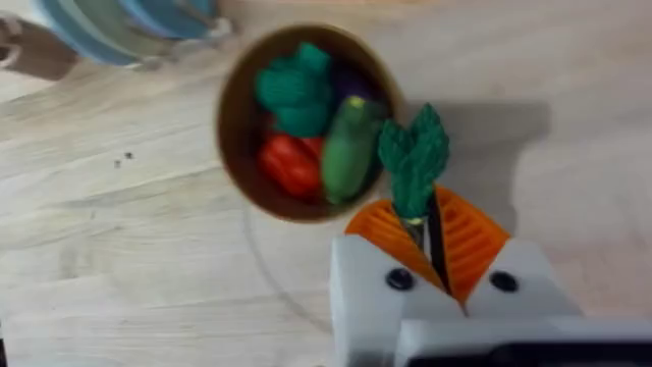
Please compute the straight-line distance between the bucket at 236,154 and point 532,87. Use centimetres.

approx. 24.9 centimeters

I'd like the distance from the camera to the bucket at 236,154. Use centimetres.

approx. 29.3 centimeters

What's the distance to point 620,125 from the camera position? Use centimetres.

approx. 29.3 centimeters

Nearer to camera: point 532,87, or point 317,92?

point 317,92

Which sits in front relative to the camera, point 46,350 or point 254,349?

point 254,349

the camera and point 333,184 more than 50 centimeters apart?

no

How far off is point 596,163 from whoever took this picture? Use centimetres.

approx. 29.9 centimeters

